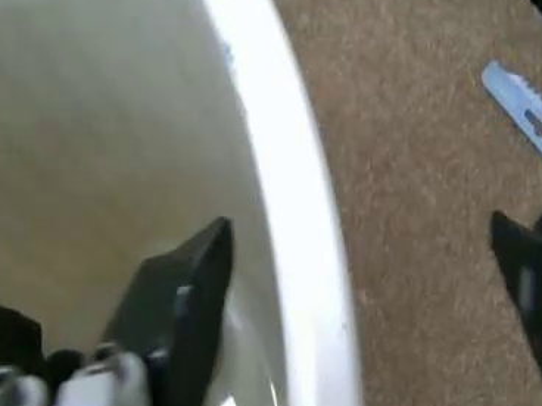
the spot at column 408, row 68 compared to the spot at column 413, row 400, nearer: the spot at column 413, row 400
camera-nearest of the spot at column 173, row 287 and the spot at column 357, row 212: the spot at column 173, row 287
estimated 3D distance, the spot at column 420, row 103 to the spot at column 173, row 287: 30 centimetres
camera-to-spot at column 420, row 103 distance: 36 centimetres
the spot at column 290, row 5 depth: 39 centimetres
